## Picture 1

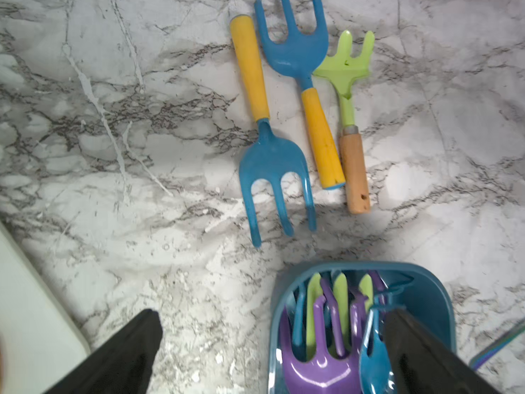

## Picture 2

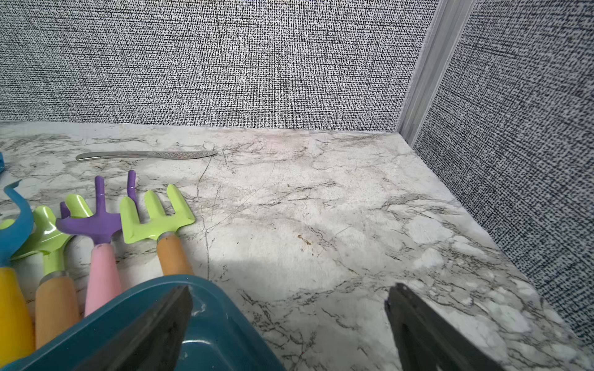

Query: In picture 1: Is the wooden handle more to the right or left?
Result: Right
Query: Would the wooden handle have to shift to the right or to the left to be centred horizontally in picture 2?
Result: Right
